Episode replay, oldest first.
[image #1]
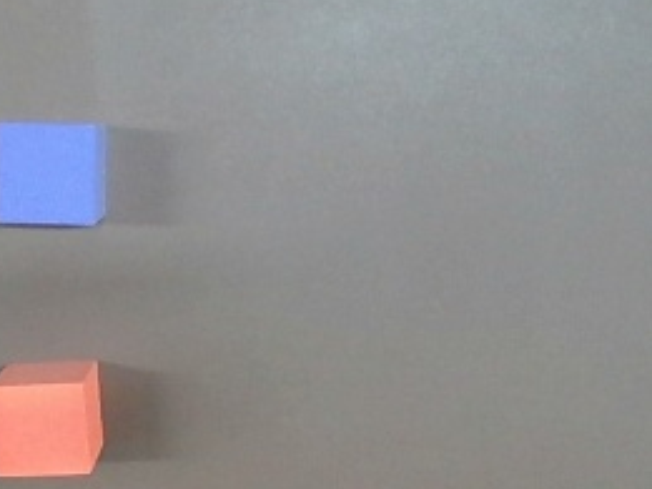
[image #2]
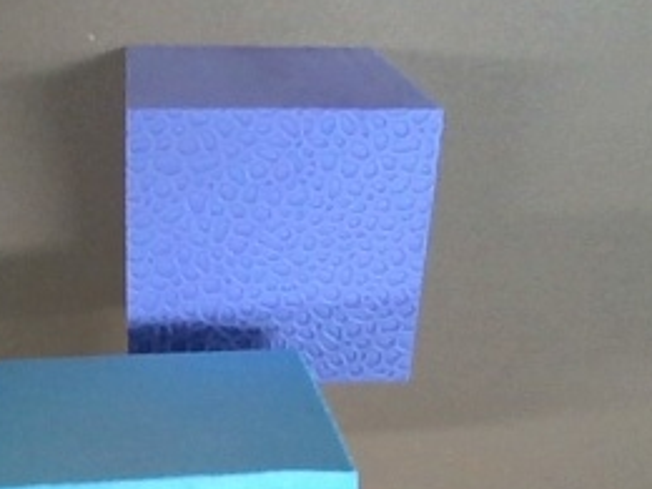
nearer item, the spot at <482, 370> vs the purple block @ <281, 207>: The purple block @ <281, 207>.
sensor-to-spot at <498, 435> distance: 30.1 centimeters.
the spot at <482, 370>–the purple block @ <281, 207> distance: 12.3 centimeters.
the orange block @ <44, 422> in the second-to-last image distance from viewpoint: 59.0 centimeters.
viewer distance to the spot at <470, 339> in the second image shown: 28.5 centimeters.
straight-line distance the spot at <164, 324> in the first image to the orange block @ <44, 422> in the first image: 10.7 centimeters.
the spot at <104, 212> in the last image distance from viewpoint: 24.9 centimeters.
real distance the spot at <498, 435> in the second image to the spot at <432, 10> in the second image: 13.0 centimeters.
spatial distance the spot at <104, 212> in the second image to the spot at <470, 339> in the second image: 11.1 centimeters.
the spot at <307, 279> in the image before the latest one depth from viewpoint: 65.5 centimeters.
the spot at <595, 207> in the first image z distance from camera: 66.5 centimeters.
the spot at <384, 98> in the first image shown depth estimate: 64.3 centimeters.
